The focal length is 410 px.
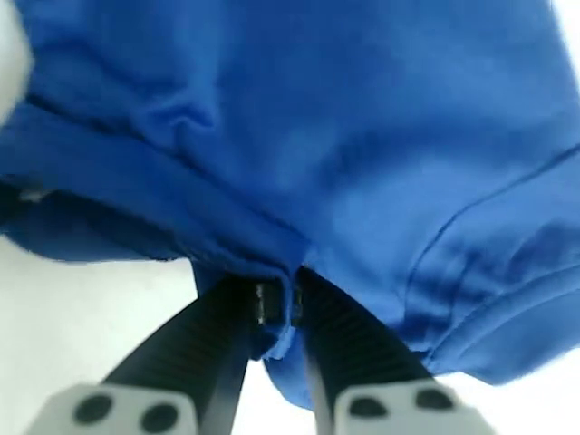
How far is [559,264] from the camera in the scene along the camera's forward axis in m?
0.138

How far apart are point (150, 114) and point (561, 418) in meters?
0.206

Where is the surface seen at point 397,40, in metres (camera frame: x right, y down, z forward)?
(0.030, -0.054, 0.125)

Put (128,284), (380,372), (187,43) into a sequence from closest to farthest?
(380,372) → (187,43) → (128,284)

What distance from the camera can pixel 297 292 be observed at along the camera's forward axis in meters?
0.123

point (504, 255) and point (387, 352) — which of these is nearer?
point (387, 352)

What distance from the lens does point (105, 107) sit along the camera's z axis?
0.130 m

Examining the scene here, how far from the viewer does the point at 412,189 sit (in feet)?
0.450

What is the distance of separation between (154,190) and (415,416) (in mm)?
99

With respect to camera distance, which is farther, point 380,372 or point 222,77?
point 222,77

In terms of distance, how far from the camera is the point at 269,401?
0.543ft

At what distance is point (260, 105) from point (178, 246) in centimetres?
5.2

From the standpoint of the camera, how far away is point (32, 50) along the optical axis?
0.126m

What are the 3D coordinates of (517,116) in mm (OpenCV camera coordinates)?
(70, -33, 132)

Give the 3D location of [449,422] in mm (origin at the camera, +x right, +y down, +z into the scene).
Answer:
(25, 35, 70)

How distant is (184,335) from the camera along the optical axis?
0.096m

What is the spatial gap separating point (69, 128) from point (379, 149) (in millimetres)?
99

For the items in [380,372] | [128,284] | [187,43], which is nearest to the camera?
[380,372]

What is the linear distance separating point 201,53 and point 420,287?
0.355ft

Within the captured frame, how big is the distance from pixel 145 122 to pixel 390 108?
7.8cm

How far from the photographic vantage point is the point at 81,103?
0.129 metres

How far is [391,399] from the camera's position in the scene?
75 mm
